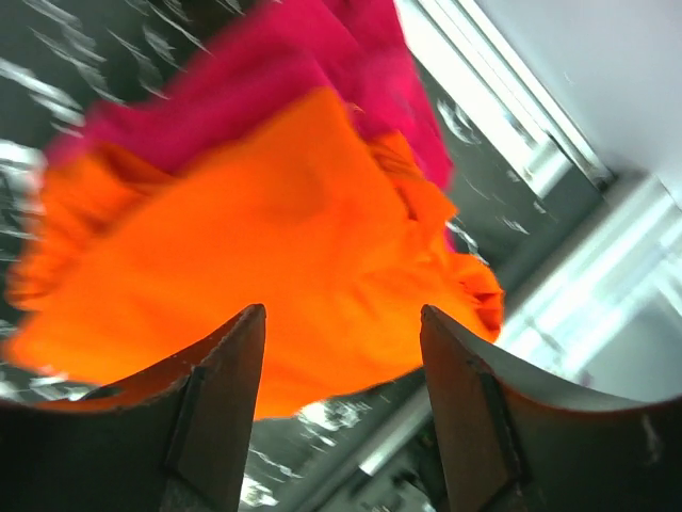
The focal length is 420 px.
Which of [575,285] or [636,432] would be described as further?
[575,285]

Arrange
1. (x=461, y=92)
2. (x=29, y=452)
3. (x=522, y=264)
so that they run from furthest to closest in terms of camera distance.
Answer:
1. (x=522, y=264)
2. (x=461, y=92)
3. (x=29, y=452)

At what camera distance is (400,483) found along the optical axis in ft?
1.318

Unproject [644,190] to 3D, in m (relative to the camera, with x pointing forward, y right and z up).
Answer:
(0.374, 0.271, 0.064)

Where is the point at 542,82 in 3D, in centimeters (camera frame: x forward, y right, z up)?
(35.9, 17.2, 15.4)

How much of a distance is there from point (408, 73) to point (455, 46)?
8.5 cm

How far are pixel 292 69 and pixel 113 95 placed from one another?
0.470ft

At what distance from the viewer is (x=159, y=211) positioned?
0.699 feet

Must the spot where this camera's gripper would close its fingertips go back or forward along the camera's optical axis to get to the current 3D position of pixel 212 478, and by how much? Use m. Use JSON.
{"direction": "back", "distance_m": 0.058}

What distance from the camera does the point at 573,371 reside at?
410 mm

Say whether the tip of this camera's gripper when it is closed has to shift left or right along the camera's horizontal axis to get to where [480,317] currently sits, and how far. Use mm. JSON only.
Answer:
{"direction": "right", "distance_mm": 75}

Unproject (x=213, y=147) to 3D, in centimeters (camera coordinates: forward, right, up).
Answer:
(25.2, -8.0, 6.8)

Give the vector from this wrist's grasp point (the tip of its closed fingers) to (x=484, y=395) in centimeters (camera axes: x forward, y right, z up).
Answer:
(-6.8, 2.9, -0.7)

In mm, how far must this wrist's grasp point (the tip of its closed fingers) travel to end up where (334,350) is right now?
107

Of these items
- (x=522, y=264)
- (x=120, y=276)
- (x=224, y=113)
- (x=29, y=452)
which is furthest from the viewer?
(x=522, y=264)

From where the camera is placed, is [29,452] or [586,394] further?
[586,394]

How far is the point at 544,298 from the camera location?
1.263 ft

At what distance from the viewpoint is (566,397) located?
0.224 ft

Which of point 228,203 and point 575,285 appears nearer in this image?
point 228,203

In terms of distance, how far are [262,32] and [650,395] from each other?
0.502 meters

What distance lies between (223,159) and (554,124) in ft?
1.001

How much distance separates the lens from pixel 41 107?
292 millimetres

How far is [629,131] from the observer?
1.135 feet

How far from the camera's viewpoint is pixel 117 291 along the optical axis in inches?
8.26

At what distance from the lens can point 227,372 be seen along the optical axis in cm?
10.2

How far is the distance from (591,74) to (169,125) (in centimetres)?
31.2

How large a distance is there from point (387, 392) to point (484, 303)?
0.194 meters
